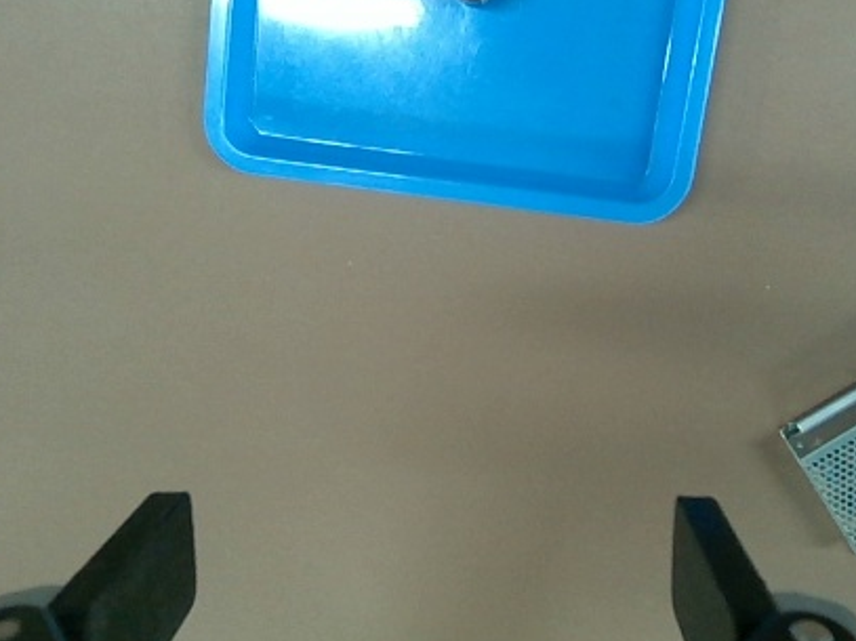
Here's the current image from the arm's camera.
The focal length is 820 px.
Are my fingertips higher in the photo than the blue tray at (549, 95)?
no
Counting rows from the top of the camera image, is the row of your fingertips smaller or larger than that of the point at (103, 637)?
smaller
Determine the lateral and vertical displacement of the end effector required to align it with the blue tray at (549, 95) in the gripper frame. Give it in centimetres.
5.6 to the right / 12.1 up
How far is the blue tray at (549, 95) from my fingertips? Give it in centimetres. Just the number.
44.1
